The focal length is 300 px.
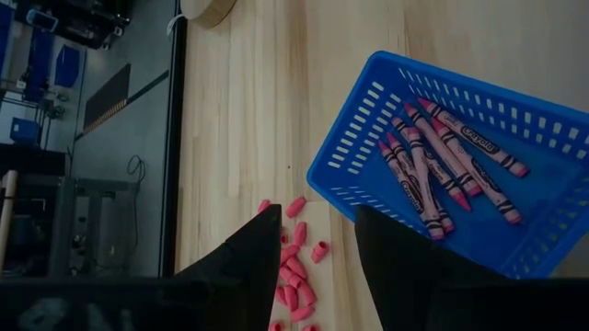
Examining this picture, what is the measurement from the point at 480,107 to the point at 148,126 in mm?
2896

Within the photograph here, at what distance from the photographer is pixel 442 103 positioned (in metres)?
0.220

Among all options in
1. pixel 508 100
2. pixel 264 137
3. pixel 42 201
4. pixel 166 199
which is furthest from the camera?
pixel 42 201

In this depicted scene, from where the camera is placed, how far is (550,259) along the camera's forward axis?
138 mm

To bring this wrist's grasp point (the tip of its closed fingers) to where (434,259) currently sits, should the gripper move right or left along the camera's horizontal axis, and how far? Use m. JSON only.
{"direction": "right", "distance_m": 0.021}

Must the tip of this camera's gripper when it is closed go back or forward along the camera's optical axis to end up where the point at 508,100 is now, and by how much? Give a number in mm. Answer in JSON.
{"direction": "forward", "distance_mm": 49}

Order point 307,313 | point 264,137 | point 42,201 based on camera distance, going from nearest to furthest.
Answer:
1. point 307,313
2. point 264,137
3. point 42,201

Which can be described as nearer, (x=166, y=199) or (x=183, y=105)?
(x=166, y=199)

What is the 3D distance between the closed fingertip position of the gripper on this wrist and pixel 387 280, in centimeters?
3.5

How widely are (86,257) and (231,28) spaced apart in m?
3.298

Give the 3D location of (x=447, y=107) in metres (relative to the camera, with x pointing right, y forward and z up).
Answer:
(0.112, 0.219, 0.045)

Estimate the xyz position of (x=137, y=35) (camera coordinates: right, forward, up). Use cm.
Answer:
(-170.7, 317.7, 142.9)

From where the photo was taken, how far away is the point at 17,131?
13.146ft

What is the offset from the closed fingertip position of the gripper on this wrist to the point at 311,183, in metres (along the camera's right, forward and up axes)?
(0.002, 0.124, 0.007)

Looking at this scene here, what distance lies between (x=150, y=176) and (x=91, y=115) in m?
2.178

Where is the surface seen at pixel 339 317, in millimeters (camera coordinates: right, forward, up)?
(38, 266, -134)

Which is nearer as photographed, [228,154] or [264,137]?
[264,137]

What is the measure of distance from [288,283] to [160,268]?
0.846ft

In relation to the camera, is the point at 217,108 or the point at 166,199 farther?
the point at 166,199

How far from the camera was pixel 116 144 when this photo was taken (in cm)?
316.0

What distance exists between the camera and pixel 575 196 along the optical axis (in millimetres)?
160

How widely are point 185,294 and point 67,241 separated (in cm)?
286.2

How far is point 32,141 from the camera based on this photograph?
412.9 centimetres

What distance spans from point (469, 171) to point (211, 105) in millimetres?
369

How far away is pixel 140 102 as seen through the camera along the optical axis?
9.443ft

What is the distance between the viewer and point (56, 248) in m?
2.197

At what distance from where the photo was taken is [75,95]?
4.610 m
